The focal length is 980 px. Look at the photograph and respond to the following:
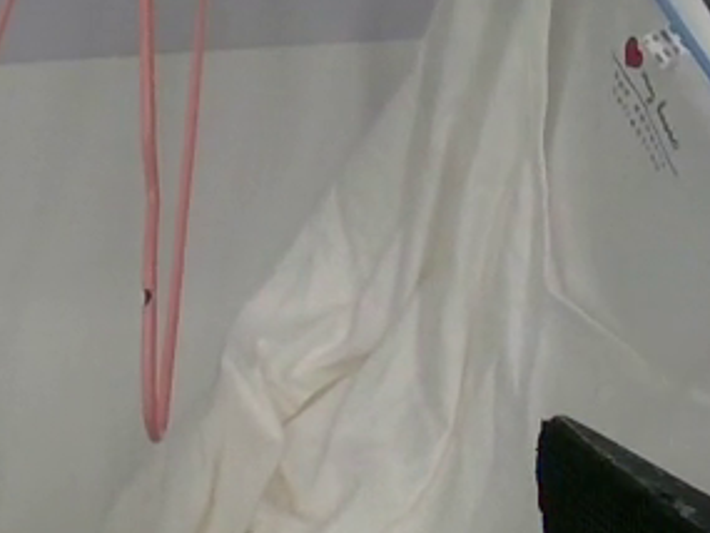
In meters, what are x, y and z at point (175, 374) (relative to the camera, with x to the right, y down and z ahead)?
(-0.120, 0.072, 0.642)

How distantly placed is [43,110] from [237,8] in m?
0.18

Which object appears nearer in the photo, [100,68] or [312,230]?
[312,230]

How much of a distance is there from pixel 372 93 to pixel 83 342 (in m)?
0.31

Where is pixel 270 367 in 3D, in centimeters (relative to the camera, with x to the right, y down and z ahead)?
(-5.3, 6.2, 59.2)

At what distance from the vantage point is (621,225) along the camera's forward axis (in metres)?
0.44

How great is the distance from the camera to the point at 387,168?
2.053 ft

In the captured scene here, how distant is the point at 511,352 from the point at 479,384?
0.03 m

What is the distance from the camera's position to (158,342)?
65.5cm

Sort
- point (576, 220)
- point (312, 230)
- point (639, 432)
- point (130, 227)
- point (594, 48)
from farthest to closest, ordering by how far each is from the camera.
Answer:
point (130, 227) > point (312, 230) > point (576, 220) > point (594, 48) > point (639, 432)

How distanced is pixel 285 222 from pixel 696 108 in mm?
387

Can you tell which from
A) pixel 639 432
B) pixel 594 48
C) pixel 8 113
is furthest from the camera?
pixel 8 113

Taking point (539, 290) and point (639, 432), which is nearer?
point (639, 432)

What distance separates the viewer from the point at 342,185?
650 mm

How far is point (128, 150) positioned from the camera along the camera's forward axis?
2.505ft

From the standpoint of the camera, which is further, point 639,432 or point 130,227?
point 130,227

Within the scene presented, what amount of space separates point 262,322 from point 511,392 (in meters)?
0.18

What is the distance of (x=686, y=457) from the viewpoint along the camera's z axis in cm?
35.6

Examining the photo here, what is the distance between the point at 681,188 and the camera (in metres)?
0.39

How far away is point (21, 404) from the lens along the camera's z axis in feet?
2.07

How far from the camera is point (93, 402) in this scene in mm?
630

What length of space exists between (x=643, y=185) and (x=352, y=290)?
0.819 ft

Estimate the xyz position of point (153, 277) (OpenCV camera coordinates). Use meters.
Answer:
(-0.143, 0.008, 0.678)
